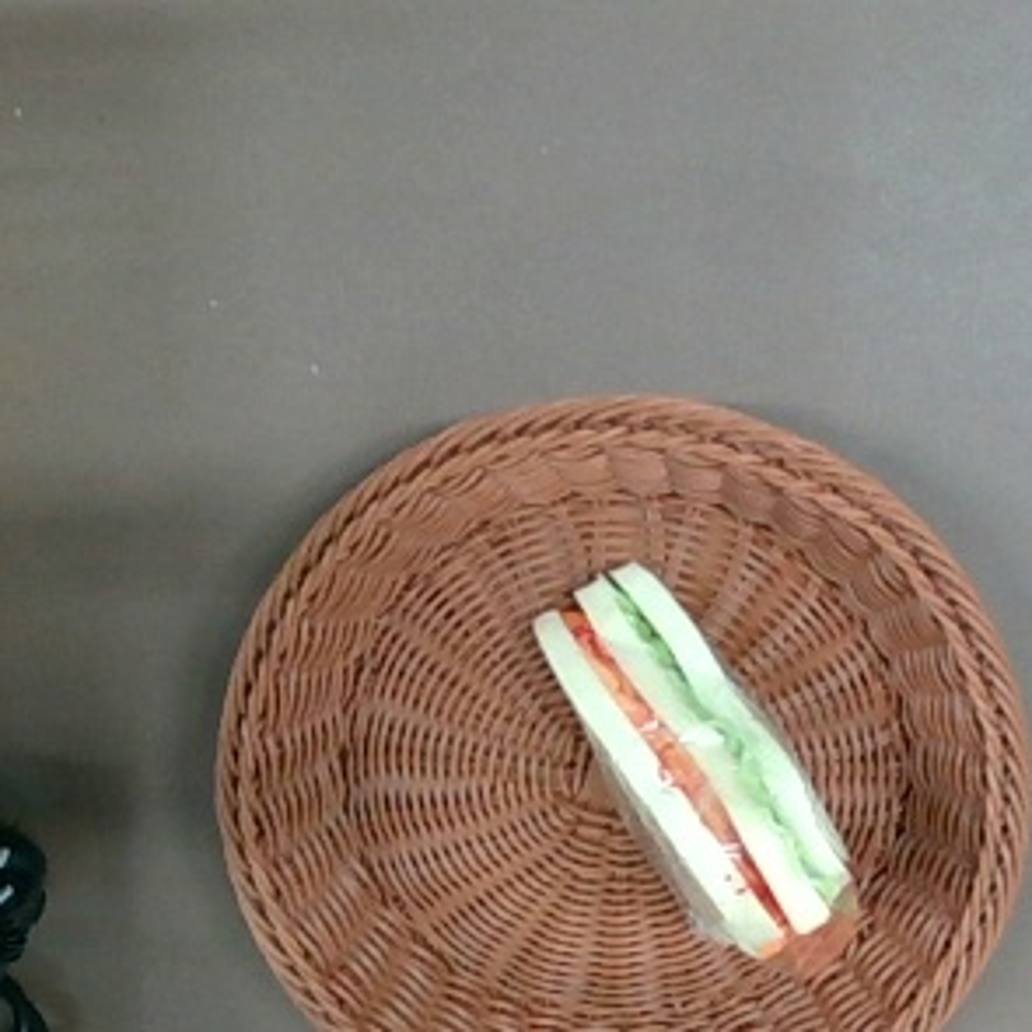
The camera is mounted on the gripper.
Imagine wiping the image blank with a sideways stroke beginning at the left border. Does the sandwich vanish ahead of the centre point?
Options: yes | no
no

In the sentence 'the sandwich is ___ than the whole basket near (453, 897)', which word makes the sentence false, smaller or bigger?
Options: smaller | bigger
bigger

Which side border of the image, left or right, has less space between it and the sandwich?
Options: left | right
right

Which would you need a bigger bag to carry, the sandwich or the whole basket near (453, 897)?
Options: the whole basket | the sandwich
the whole basket

